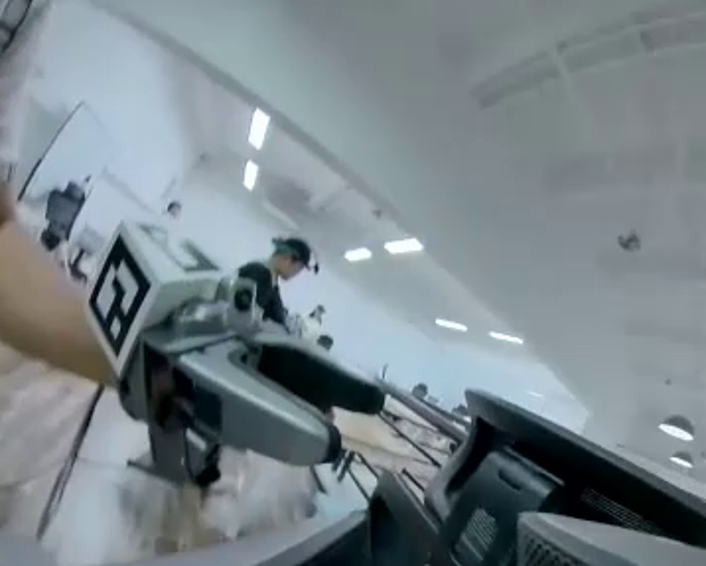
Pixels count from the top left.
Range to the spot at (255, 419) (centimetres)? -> approx. 13.8 cm
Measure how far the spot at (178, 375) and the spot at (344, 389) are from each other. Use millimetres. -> approx. 117 mm
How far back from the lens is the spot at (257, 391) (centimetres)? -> approx. 14.5 cm
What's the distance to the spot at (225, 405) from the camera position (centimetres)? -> approx. 14.4 cm
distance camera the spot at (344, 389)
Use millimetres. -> approx. 223 mm
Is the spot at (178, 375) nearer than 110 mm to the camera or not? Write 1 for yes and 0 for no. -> 0
